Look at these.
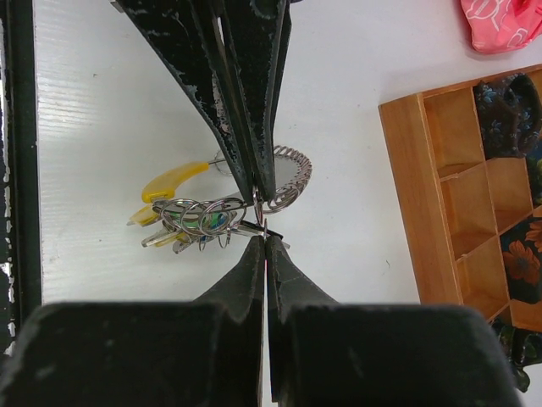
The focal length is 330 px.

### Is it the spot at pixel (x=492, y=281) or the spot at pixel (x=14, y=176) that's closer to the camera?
the spot at pixel (x=14, y=176)

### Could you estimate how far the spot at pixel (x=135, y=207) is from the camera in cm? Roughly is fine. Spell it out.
twenty-three centimetres

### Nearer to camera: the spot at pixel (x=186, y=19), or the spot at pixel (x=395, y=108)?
the spot at pixel (x=186, y=19)

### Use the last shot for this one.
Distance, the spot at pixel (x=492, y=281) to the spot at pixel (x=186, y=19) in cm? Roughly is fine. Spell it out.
forty-three centimetres

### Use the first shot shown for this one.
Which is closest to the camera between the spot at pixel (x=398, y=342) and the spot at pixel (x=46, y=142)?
the spot at pixel (x=398, y=342)

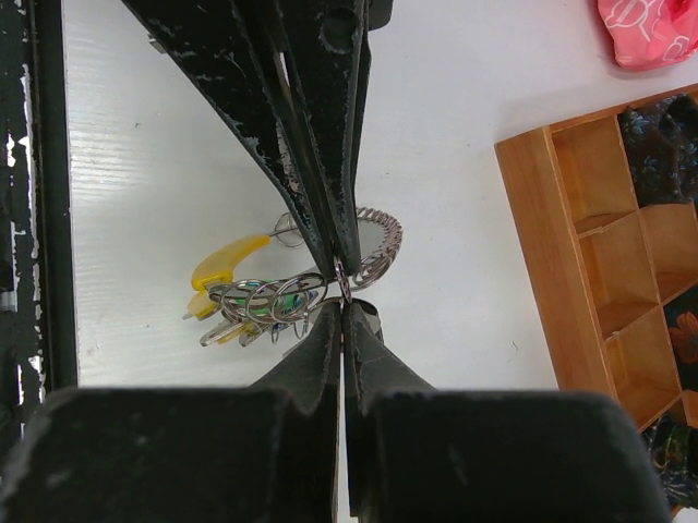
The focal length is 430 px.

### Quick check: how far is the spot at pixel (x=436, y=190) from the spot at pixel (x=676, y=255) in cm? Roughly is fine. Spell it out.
twenty-seven centimetres

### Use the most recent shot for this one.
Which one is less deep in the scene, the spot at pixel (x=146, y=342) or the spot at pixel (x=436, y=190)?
the spot at pixel (x=146, y=342)

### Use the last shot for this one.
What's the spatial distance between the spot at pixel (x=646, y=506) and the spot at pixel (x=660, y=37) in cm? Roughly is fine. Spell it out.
fifty-two centimetres

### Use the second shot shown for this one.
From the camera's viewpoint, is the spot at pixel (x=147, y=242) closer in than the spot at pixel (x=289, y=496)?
no

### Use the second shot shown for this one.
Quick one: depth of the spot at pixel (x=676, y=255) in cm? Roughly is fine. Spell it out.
forty-one centimetres

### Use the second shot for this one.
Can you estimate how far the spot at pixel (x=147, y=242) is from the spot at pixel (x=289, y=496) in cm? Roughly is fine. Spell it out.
twenty-two centimetres

